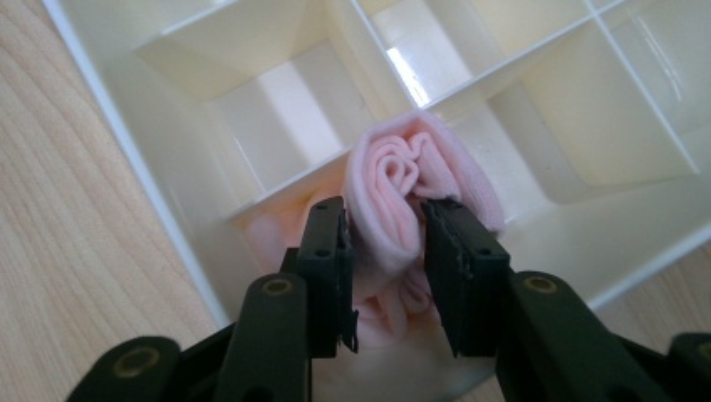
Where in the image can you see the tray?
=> (166,208)
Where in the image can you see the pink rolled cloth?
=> (394,168)
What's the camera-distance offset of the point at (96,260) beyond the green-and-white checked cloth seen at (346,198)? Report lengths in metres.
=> I can't answer that: there isn't a green-and-white checked cloth in the photo.
